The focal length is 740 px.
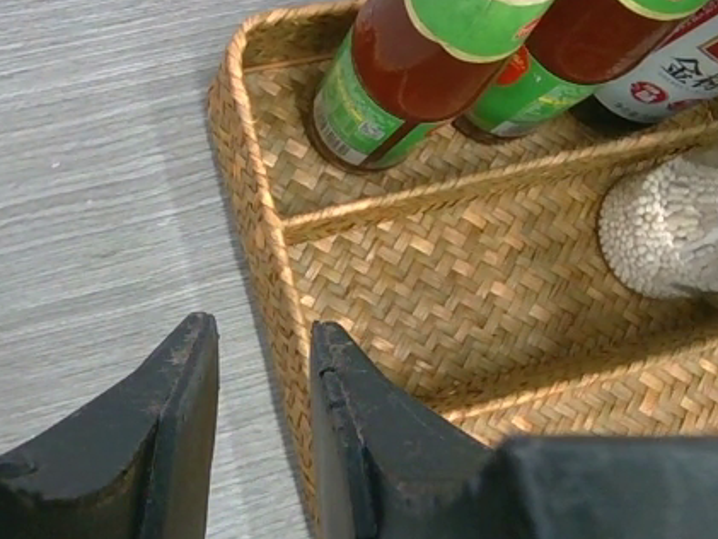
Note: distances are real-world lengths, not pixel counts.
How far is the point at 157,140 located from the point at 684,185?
0.23 metres

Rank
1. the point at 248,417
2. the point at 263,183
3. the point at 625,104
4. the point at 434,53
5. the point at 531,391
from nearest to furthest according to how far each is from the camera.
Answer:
the point at 434,53 → the point at 263,183 → the point at 531,391 → the point at 248,417 → the point at 625,104

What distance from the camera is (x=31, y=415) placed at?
0.30m

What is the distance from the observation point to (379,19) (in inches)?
9.26

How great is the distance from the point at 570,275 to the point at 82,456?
32.0cm

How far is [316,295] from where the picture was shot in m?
0.33

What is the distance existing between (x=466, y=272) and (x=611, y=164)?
87 millimetres

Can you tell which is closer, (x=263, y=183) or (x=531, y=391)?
(x=263, y=183)

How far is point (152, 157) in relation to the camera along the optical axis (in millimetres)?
321

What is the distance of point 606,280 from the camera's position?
372 millimetres

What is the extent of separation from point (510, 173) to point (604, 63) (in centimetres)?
5.4

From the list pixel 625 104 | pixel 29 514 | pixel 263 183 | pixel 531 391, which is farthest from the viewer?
pixel 625 104

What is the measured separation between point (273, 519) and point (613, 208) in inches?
8.26

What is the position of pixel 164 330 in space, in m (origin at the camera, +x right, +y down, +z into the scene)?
(-0.085, 0.026, 0.315)

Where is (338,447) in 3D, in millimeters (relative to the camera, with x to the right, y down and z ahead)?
(-3, 20, 84)

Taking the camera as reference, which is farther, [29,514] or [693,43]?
[693,43]

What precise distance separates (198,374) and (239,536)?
23.0 centimetres

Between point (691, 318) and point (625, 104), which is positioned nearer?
point (625, 104)

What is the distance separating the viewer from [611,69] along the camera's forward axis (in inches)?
10.72

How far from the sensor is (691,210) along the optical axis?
31.9 centimetres

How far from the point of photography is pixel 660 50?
0.30 m

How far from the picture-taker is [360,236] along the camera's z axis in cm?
34.2

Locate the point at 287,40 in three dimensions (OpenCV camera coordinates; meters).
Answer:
(-0.031, -0.096, 0.304)
